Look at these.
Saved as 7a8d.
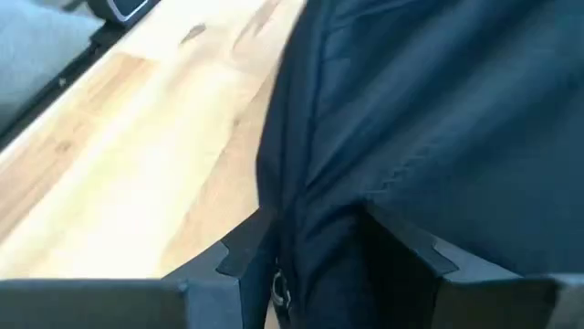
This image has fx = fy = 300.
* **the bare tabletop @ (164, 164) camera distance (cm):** 18.4
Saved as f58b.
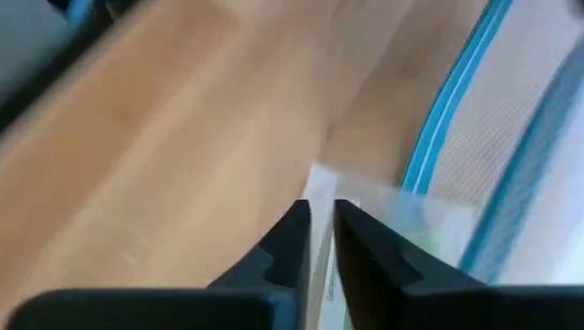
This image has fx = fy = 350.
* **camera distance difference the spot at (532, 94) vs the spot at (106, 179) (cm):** 6.1
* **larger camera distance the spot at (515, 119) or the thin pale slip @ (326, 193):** spot at (515, 119)
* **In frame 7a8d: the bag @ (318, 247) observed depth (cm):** 10.8
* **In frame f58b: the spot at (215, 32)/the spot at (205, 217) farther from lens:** spot at (215, 32)
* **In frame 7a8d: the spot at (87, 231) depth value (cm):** 16.4
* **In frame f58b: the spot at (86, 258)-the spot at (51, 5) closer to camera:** spot at (86, 258)
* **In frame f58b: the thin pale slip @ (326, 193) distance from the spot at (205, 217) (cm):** 6.5
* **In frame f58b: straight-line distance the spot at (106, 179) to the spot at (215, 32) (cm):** 10.5
